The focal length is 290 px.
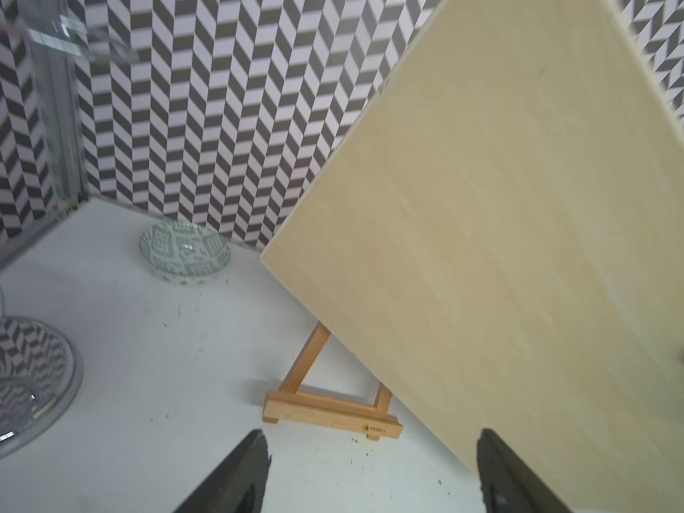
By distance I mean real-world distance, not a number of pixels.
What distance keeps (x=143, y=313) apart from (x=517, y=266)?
46.3 centimetres

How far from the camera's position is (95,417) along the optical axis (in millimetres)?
307

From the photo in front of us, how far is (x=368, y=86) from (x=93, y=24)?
39.6 centimetres

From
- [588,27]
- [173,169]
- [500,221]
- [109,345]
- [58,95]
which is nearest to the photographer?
[588,27]

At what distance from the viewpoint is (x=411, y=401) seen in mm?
311

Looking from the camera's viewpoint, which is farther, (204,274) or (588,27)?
(204,274)

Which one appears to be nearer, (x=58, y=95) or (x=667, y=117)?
(x=667, y=117)

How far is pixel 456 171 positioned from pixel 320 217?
105 millimetres

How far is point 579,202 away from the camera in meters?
0.189

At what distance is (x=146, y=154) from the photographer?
1.702ft

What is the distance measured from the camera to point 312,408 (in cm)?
36.9

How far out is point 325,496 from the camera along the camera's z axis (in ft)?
1.146

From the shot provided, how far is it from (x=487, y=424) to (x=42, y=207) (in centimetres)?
68.1

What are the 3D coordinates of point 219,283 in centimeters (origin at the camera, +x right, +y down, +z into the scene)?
(-21.4, 4.5, 50.2)

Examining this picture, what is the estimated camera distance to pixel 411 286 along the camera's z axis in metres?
0.247

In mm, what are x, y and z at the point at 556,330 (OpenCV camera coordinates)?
(181, 59, 240)

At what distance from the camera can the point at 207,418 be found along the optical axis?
0.353 meters

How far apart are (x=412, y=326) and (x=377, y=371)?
68 millimetres

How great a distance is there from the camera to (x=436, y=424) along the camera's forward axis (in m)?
0.320

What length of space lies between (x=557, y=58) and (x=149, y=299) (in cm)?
51.1

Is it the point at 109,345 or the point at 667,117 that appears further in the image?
the point at 109,345

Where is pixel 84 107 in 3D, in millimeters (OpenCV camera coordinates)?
(-410, -222, 464)

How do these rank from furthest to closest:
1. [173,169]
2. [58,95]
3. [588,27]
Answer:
[173,169] > [58,95] > [588,27]
